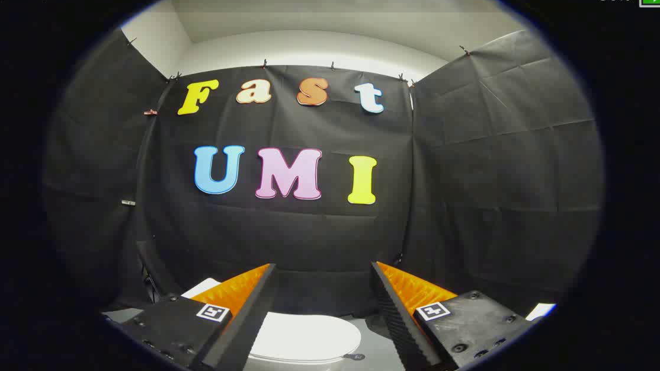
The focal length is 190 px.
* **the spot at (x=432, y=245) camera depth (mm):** 951
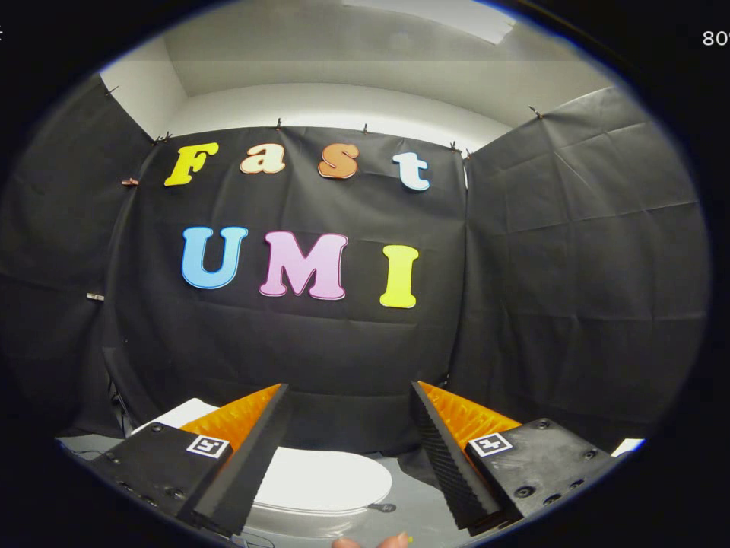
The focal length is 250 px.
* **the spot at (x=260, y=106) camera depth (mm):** 1104
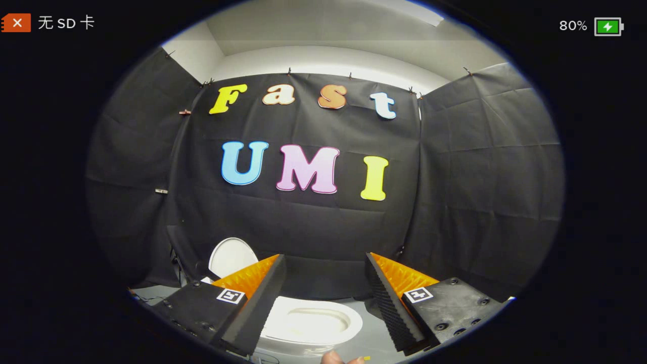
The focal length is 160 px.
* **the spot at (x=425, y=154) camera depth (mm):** 1011
